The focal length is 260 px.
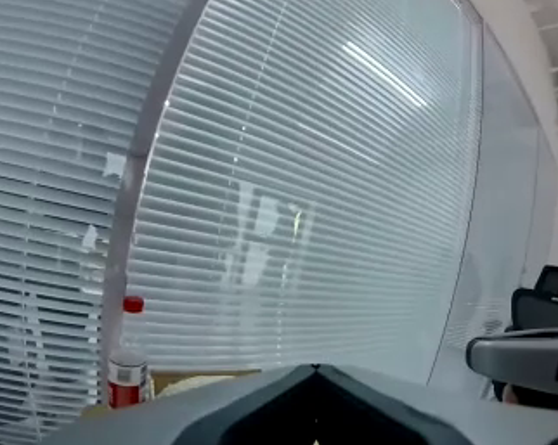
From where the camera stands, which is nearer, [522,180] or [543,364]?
[543,364]

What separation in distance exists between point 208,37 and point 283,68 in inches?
6.56

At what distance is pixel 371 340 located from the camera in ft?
2.266

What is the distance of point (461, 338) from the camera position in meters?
0.958

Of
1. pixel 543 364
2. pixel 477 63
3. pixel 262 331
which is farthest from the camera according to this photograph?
pixel 477 63

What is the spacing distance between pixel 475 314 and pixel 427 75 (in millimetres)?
1086

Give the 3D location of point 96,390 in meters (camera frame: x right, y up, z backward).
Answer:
(-0.347, -0.299, -0.384)

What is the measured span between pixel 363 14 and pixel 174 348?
95.4 cm

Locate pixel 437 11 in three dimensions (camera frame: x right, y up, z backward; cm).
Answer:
(59.4, 86.1, -77.0)

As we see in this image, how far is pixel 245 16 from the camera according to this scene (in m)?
0.484

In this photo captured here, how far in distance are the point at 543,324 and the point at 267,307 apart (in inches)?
54.99

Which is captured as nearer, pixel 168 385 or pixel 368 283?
pixel 168 385

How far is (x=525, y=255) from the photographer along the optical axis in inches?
51.95

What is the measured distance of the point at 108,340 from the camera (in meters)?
0.393

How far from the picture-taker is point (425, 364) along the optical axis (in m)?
0.833

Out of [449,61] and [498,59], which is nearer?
[449,61]

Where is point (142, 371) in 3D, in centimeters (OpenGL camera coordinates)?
(-22.7, -23.6, -36.9)

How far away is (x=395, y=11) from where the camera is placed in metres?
0.671

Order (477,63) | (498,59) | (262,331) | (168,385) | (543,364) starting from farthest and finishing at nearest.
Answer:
1. (498,59)
2. (477,63)
3. (262,331)
4. (168,385)
5. (543,364)

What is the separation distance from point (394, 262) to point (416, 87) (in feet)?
1.856

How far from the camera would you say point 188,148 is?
463mm

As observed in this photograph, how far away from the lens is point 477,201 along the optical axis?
91.2 cm

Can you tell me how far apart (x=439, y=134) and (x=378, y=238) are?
0.456 metres
